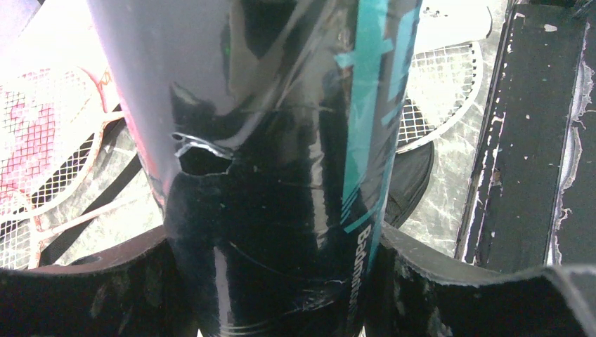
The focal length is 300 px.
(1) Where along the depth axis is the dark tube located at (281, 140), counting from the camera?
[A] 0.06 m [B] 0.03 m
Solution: A
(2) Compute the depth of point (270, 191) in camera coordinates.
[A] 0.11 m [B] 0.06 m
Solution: B
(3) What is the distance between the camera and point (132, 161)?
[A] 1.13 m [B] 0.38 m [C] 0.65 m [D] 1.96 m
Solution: B
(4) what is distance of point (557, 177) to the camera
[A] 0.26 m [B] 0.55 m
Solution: A
